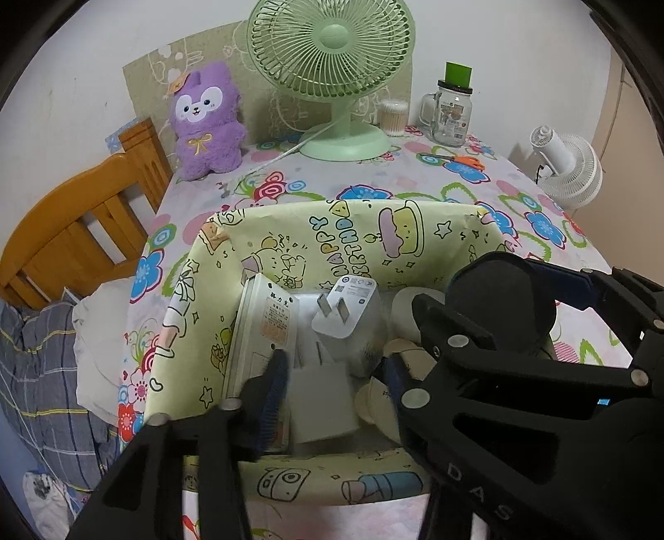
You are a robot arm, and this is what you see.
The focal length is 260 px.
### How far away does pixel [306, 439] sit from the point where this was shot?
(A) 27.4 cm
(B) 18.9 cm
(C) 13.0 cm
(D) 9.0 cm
C

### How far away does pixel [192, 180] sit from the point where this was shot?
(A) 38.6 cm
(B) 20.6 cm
A

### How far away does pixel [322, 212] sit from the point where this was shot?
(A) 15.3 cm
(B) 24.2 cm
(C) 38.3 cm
A

